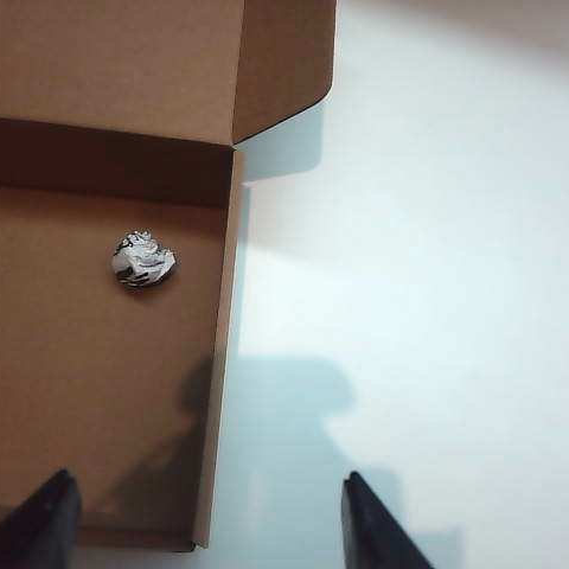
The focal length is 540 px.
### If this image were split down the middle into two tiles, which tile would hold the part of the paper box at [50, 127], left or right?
Left

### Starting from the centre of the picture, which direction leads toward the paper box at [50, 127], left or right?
Left

